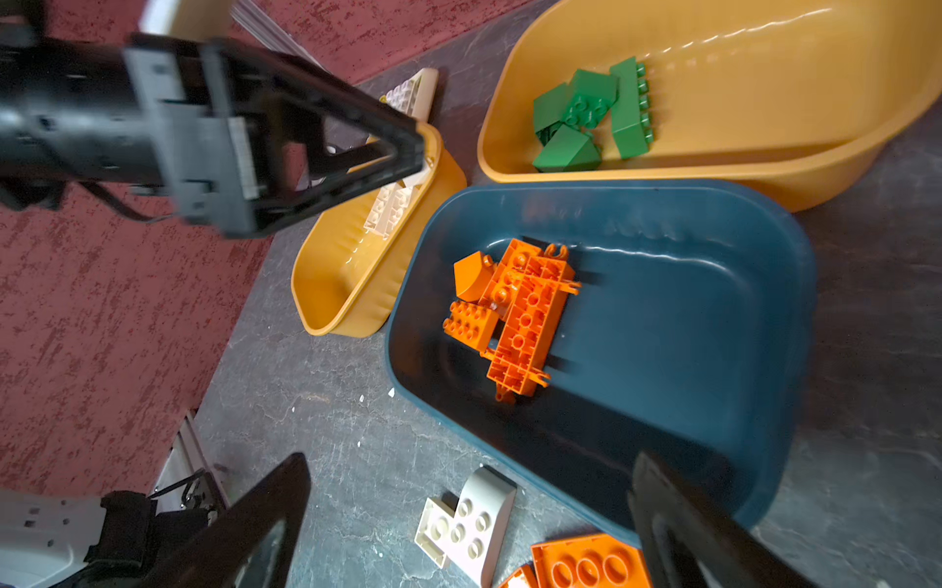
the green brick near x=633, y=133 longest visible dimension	69 millimeters
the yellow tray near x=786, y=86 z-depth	213 millimeters
